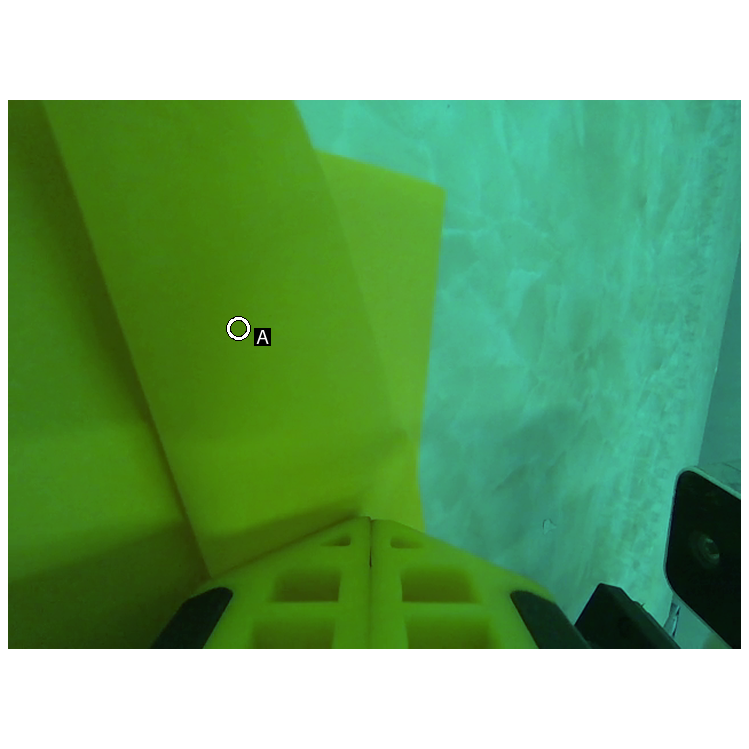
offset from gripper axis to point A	Left by 0.019 meters; up by 0.050 meters
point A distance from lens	0.064 meters
